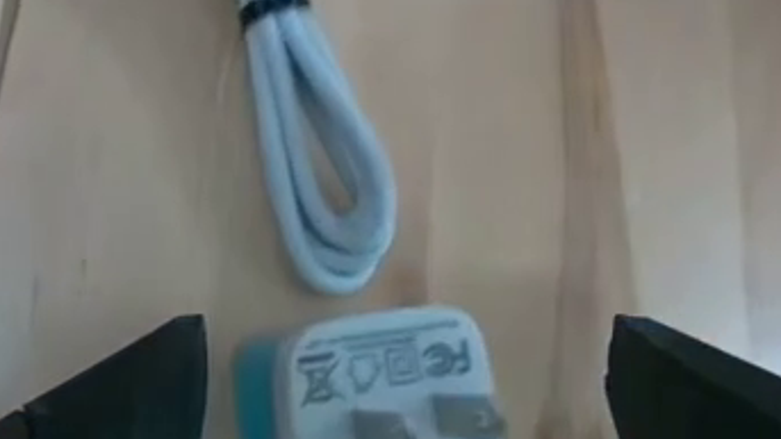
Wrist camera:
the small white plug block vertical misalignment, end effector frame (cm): down 0.8
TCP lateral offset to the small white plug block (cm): left 0.8
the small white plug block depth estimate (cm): 10.9
